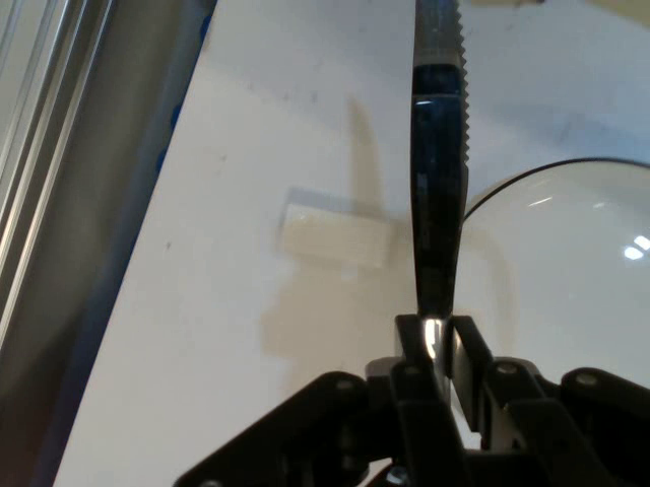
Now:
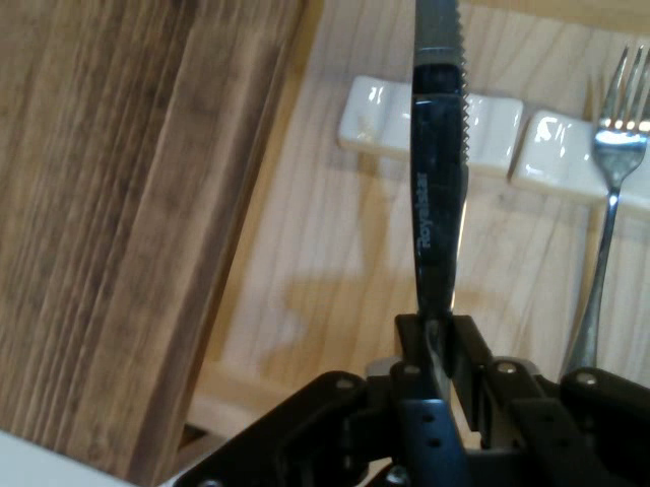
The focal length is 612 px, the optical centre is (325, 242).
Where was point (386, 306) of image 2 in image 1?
out of view
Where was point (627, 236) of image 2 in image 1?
out of view
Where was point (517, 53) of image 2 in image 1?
out of view
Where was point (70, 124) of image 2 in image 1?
out of view
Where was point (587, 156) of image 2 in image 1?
out of view
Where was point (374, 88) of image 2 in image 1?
out of view
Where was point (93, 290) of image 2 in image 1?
out of view
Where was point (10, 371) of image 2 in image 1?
out of view
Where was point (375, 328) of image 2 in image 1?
out of view
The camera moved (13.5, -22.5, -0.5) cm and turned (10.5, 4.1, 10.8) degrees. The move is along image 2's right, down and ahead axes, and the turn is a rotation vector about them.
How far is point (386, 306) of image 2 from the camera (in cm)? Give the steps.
Match in image 1: out of view, so can't triangulate
Depth ≈ 38.5 cm
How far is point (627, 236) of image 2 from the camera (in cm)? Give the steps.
Match in image 1: out of view, so can't triangulate
Depth ≈ 35.9 cm
